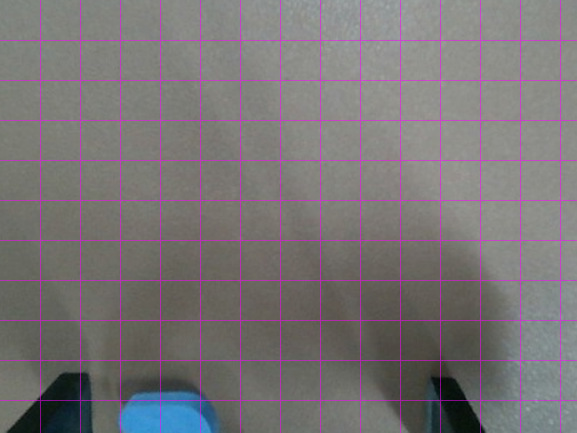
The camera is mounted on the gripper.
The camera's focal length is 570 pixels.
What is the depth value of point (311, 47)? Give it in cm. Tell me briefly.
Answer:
Approximately 13.7 centimetres.
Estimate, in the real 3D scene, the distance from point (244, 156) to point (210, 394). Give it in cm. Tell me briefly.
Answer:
Approximately 6.4 centimetres.
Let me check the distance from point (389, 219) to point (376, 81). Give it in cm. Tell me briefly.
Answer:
3.4 centimetres
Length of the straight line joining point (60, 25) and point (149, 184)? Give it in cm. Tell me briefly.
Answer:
About 4.6 centimetres.
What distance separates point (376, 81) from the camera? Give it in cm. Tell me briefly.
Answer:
It's about 13.6 centimetres away.
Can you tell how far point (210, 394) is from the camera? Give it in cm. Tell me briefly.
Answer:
15.3 centimetres, roughly.
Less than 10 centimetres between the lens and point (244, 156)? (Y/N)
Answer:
N
